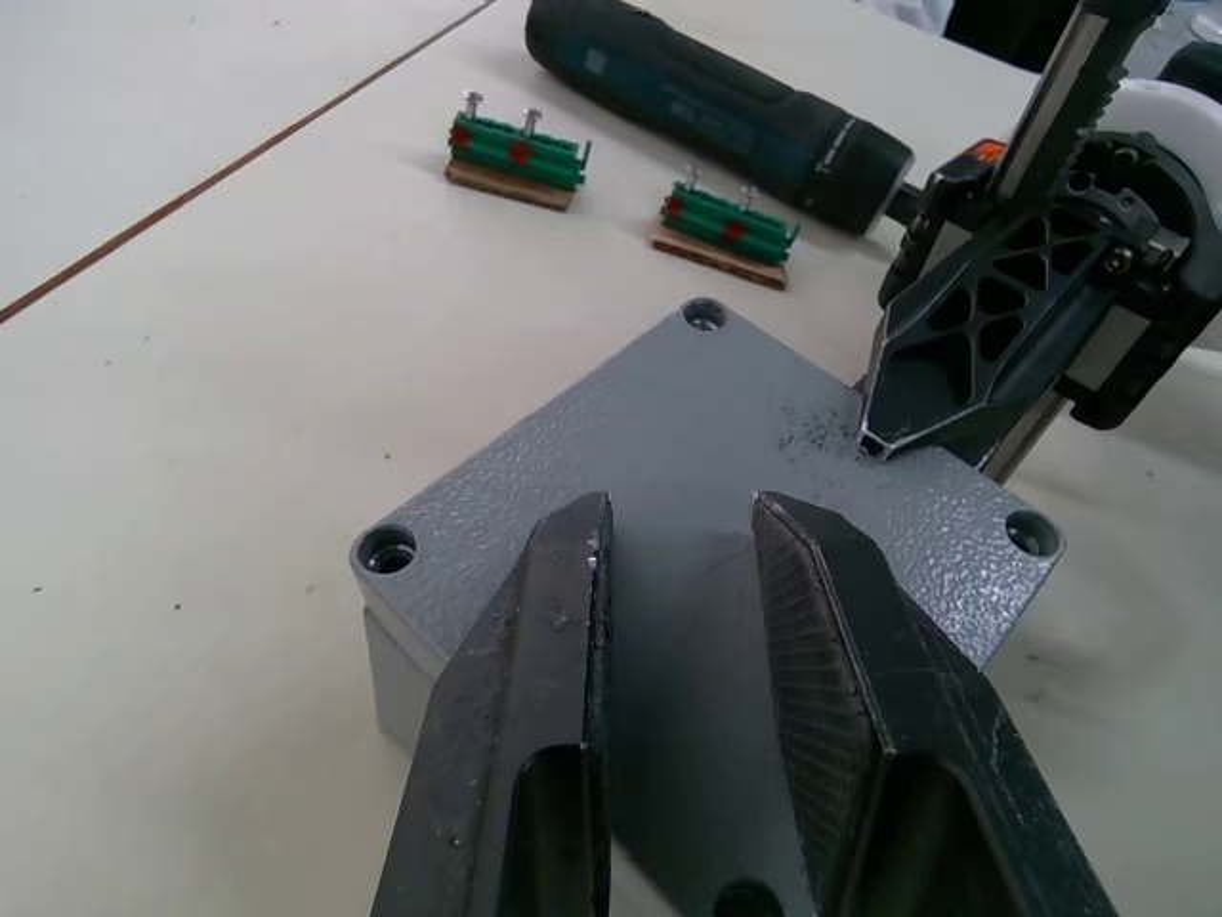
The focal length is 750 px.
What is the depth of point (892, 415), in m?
0.12
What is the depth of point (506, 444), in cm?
11.4
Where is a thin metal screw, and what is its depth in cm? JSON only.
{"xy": [1117, 262], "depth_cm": 14.3}
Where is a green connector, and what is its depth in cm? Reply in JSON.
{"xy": [694, 211], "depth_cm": 25.6}
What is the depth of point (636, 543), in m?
0.10
